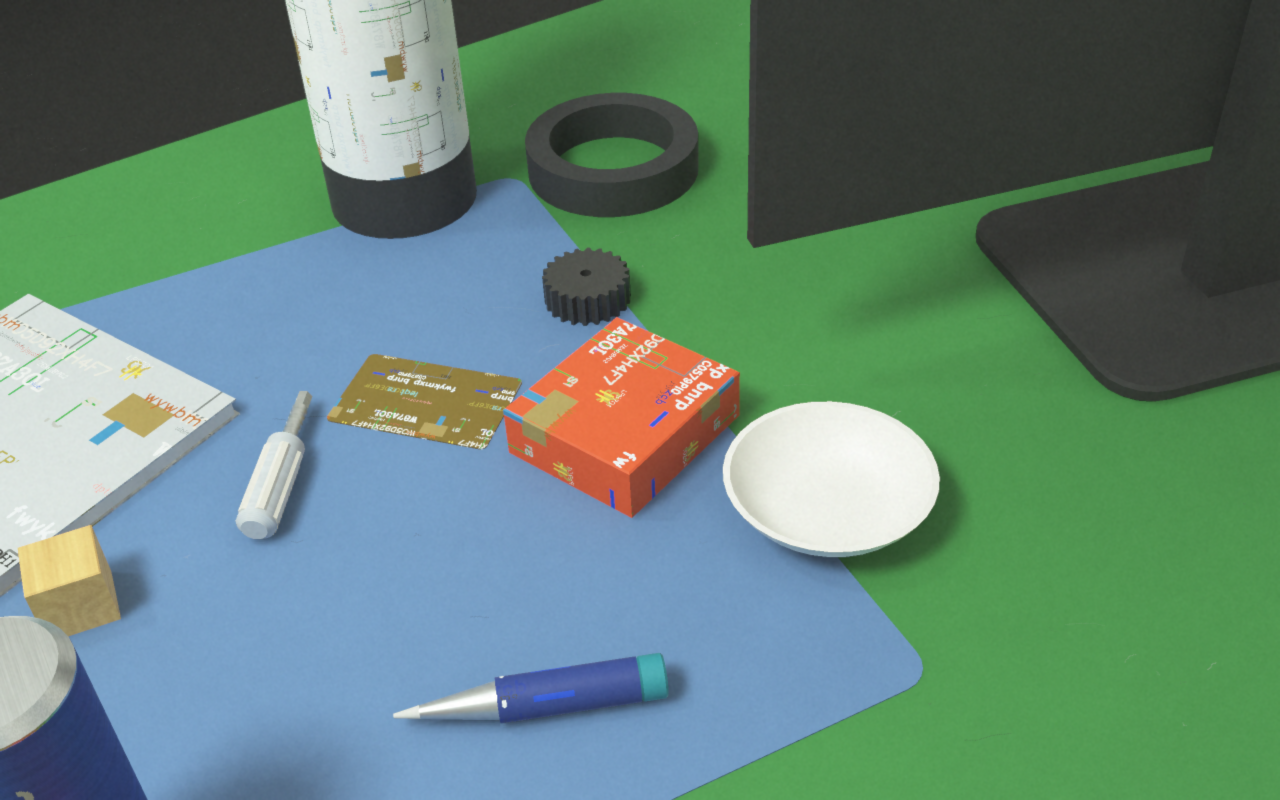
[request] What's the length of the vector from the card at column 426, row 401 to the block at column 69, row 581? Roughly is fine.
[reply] about 0.19 metres
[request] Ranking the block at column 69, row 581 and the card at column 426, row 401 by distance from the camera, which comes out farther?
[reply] the card
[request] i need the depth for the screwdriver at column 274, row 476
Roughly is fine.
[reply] about 0.64 metres
